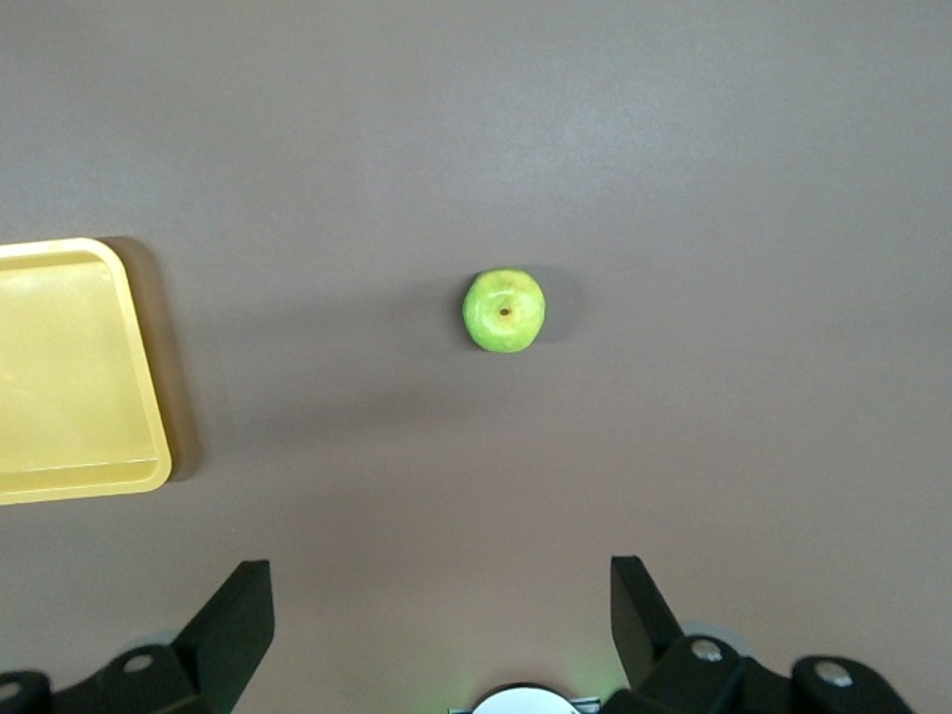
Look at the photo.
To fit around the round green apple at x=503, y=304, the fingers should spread 2.9 inches.
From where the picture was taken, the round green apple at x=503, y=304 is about 20.2 inches away.
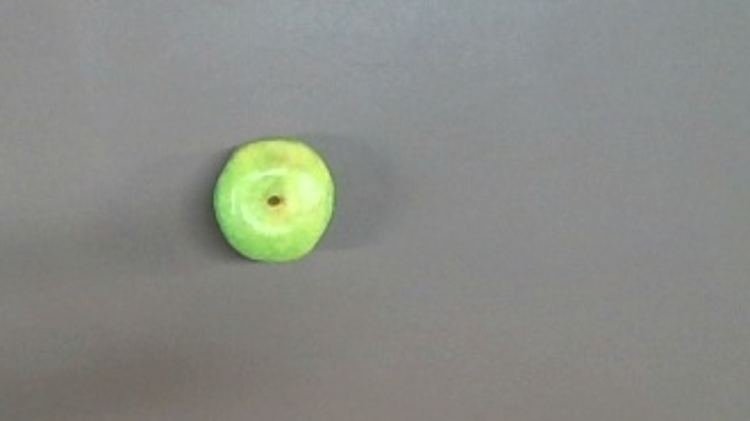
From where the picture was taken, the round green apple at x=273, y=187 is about 21.1 inches away.
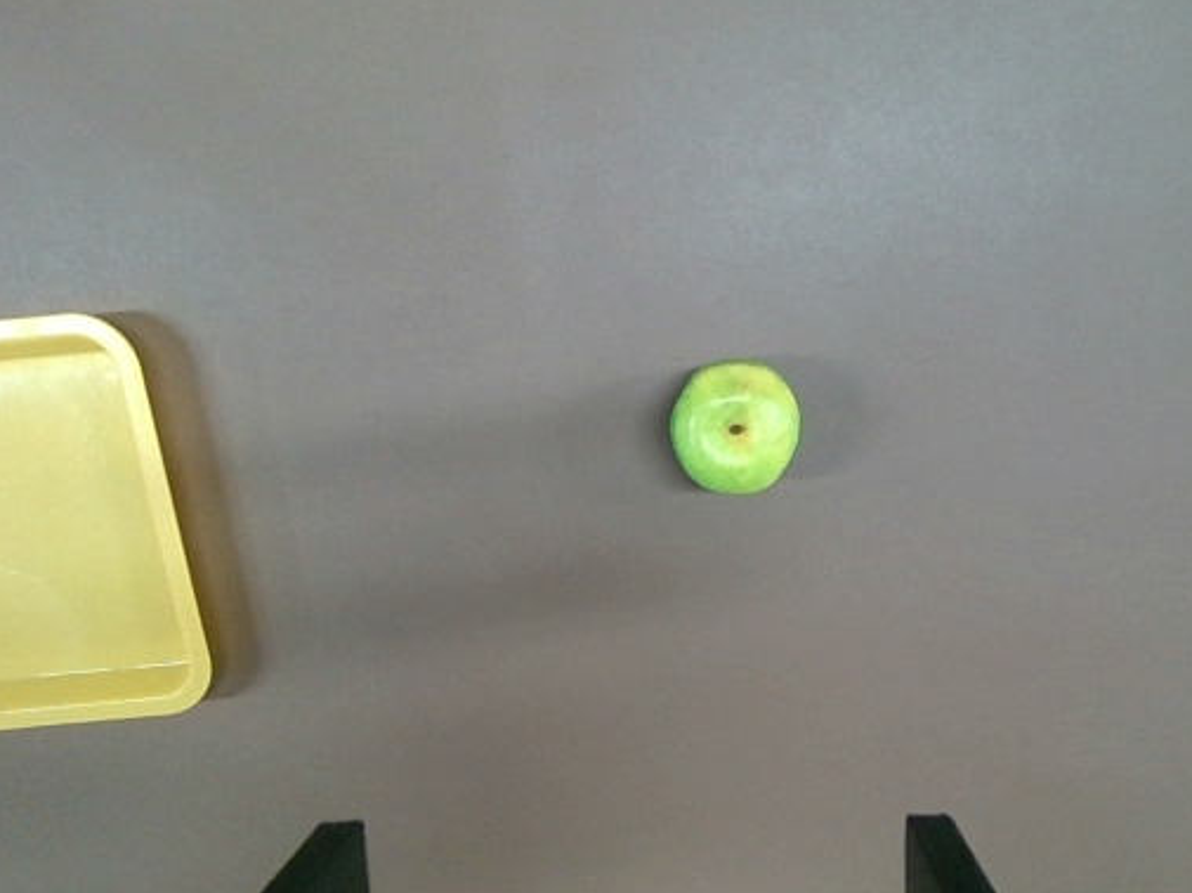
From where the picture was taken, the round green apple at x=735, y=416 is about 20.3 inches away.
